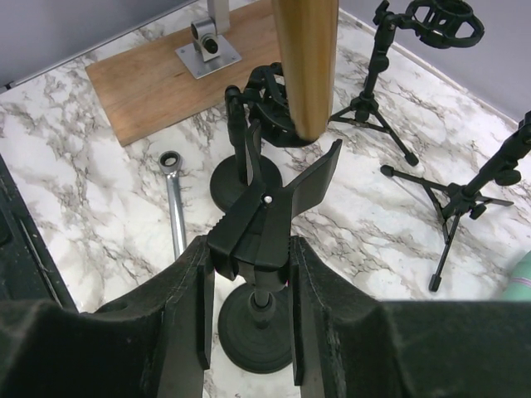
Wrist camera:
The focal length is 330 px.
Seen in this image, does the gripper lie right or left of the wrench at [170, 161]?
right
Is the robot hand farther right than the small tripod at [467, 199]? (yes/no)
no
